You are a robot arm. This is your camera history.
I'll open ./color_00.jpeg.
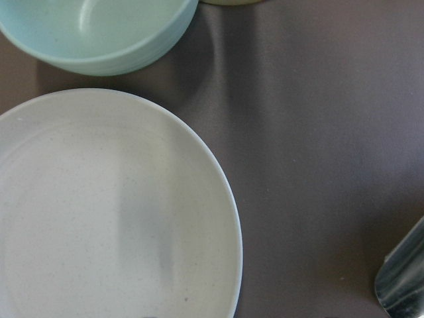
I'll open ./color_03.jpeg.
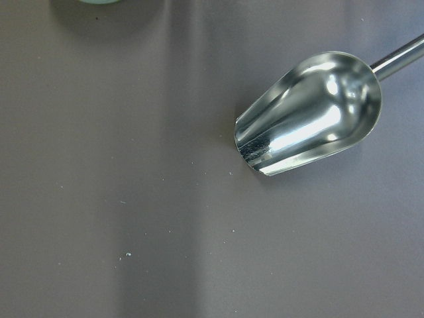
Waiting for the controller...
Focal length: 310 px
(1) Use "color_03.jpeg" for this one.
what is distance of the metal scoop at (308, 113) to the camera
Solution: 12.4 in
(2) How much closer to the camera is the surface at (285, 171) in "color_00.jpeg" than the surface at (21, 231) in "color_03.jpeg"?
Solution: 5.6 in
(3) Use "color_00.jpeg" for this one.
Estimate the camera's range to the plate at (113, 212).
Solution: 8.1 in
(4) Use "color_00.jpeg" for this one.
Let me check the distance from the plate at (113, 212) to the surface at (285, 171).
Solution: 4.7 in
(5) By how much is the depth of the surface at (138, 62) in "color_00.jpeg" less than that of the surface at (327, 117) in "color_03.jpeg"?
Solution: 5.1 in
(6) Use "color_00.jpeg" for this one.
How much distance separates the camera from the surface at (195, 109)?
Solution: 8.6 in
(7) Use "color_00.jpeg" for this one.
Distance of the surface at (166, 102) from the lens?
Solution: 8.7 in
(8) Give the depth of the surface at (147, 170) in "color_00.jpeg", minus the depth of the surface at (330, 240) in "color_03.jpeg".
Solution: -4.8 in
